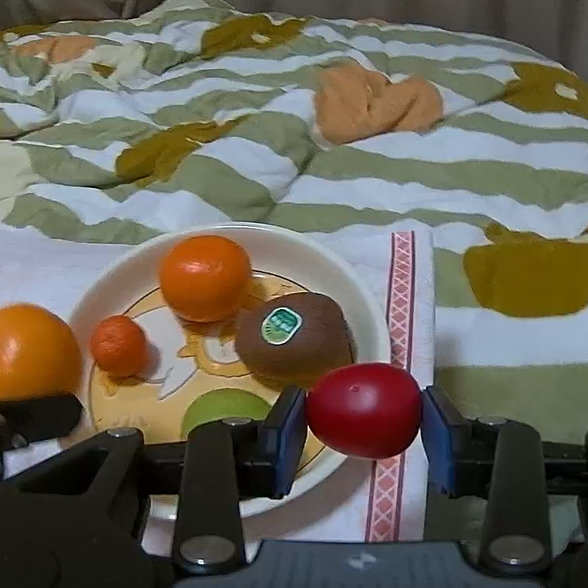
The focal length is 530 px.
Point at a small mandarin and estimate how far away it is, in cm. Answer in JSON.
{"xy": [119, 346], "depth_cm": 27.8}
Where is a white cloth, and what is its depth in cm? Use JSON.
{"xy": [1, 256], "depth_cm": 37.7}
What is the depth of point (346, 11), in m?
1.271
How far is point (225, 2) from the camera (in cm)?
125.4
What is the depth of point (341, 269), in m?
0.322
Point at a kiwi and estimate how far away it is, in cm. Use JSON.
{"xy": [297, 341], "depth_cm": 27.2}
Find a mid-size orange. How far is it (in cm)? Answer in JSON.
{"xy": [205, 277], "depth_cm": 30.2}
